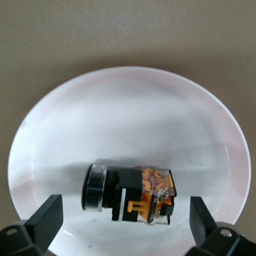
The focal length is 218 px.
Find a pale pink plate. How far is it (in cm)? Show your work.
Location: (130, 116)
Edges: (7, 161), (250, 161)
Apparent size = 250 - 7 = 243 px
True size ~ 17.7 cm
Distance = focal length * true size / apparent size = 218 * 17.7 / 243 = 15.9 cm
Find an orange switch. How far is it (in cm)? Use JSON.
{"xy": [130, 194], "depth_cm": 15.2}
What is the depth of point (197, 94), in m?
0.15
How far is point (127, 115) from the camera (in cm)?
16.5
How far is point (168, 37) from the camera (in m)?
0.15
